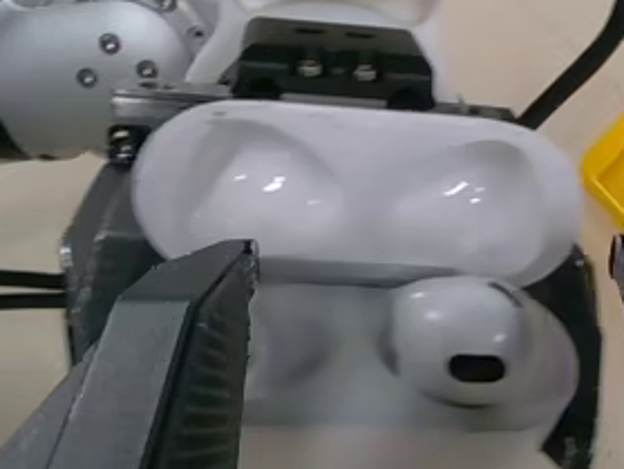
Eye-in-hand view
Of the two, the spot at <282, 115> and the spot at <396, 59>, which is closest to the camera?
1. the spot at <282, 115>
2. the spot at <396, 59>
1

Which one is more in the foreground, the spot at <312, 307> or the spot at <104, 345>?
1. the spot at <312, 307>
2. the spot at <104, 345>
2

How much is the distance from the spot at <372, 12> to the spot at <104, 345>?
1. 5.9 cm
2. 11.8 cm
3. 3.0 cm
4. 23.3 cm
2

